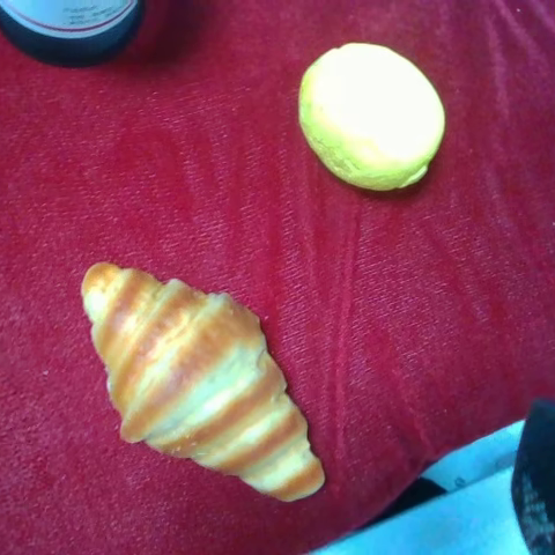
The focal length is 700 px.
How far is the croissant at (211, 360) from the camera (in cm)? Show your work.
Real size ≈ 7.9 cm
Edges: (175, 455), (234, 301)
Size in the image = √((234 - 175)² + (455 - 301)²) = 165 px
Depth = focal length · real size / size in the image = 700 · 7.9 / 165 = 33.5 cm
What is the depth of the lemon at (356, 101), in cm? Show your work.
Real size ≈ 8.1 cm
Edges: (315, 60), (426, 171)
Size in the image = √((426 - 315)² + (171 - 60)²) = 157 px
Depth = focal length · real size / size in the image = 700 · 8.1 / 157 = 36.1 cm
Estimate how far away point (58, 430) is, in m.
0.35
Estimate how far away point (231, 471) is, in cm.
34.1
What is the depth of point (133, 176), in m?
0.38
